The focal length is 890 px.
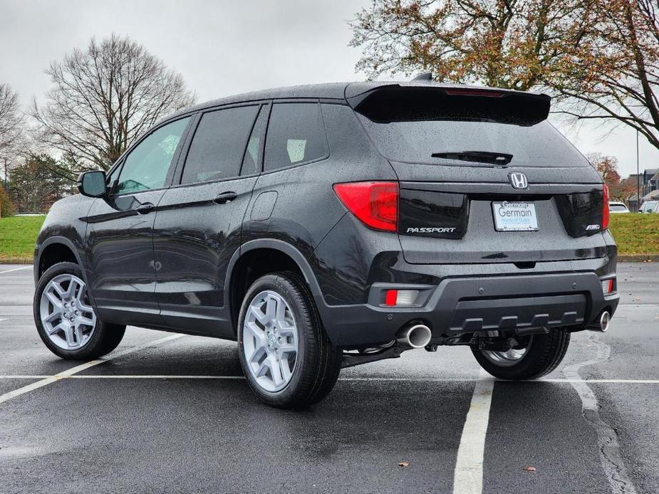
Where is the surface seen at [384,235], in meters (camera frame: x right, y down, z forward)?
(0.28, -0.06, 4.50)

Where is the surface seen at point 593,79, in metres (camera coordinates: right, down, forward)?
(7.34, -4.67, 24.78)

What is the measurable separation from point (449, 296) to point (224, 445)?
135 centimetres

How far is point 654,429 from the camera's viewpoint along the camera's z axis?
4.60 m

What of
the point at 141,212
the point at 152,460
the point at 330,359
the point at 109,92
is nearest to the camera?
the point at 152,460

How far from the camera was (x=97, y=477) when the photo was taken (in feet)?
12.7

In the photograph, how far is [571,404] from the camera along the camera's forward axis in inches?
207

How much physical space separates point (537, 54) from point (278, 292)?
22742mm

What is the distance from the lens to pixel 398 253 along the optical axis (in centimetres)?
448

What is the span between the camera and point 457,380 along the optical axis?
6.17 metres

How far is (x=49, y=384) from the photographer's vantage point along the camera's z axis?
6164mm

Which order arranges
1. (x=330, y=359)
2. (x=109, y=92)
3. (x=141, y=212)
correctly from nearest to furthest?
(x=330, y=359) < (x=141, y=212) < (x=109, y=92)

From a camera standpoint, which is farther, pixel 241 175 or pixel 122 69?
pixel 122 69

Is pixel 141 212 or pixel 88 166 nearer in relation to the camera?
pixel 141 212

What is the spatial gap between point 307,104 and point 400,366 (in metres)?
2.47

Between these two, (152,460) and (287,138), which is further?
(287,138)

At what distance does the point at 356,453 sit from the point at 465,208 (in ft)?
4.52

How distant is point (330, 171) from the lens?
4781 millimetres

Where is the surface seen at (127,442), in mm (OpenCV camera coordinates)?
(-1026, 991, 4512)

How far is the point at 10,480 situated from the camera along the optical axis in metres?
3.85

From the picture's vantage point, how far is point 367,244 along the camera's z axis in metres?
4.49

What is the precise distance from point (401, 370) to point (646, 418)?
2.18 meters

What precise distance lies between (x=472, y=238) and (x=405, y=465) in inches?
50.1
